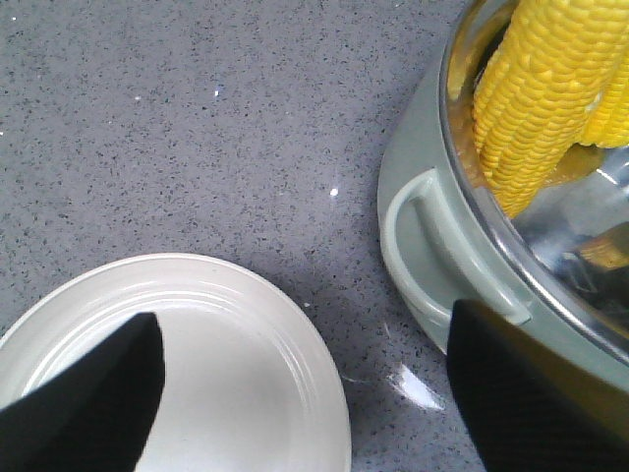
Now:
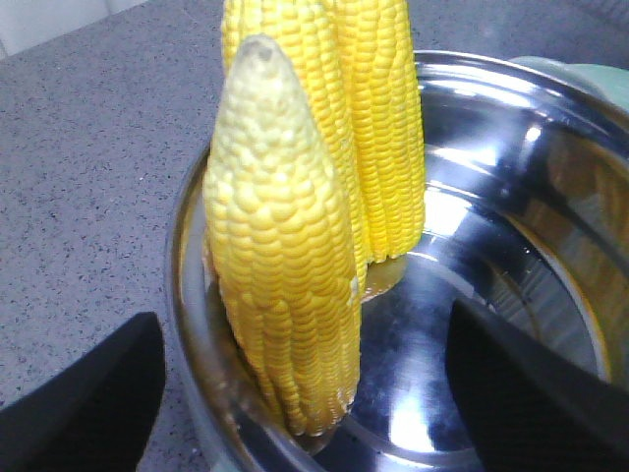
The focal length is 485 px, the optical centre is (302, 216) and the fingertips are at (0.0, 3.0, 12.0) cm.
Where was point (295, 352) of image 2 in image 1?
[524, 125]
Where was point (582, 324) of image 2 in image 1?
out of view
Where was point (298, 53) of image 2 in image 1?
out of view
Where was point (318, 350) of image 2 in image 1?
[540, 135]
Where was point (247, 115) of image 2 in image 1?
out of view
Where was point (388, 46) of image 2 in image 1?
out of view
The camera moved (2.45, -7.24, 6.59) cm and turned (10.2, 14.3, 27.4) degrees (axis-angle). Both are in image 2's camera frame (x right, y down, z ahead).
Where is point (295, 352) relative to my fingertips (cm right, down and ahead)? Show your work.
Same point in image 1: (524, 125)
Lens distortion: small
Without the rotation = (524, 125) rotated by (-10.2, -14.3, -27.4) degrees = (350, 157)
Parallax in y = 157 - 352 = -195 px
Pixels from centre = 157 - 216 = -59 px
Depth = (focal length * move down - pixels from centre * move ahead) / parallax = (485 * (-7.24) - (-59) * 6.59) / (-195) = (-3511.4 - (-388.81)) / (-195) = -3122.59 / (-195) = 16.0 cm
Right of the camera = (x - centre x) * depth / focal length = (295 - 302) * 16.0 / 485 = -0.2 cm
Down from the camera = (y - centre y) * depth / focal length = (352 - 216) * 16.0 / 485 = 4.5 cm
Offset = (right, down, depth) - fingertips = (-0.2, 4.5, 16.0) - (0.0, 3.0, 12.0) = (-0.2, 1.5, 4.0) cm
If I closed now, would that point be between the fingertips? no
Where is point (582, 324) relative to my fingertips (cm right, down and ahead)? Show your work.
Same point in image 1: out of view, so can't triangulate
Depth by eye ≈ 24.6 cm
Right of the camera = (x - centre x) * depth / focal length = (582 - 302) * 24.6 / 485 = 14.2 cm
Down from the camera = (y - centre y) * depth / focal length = (324 - 216) * 24.6 / 485 = 5.5 cm
Offset = (right, down, depth) - fingertips = (14.2, 5.5, 24.6) - (0.0, 3.0, 12.0) = (14.2, 2.5, 12.6) cm
If I closed now, would that point be between the fingertips? no
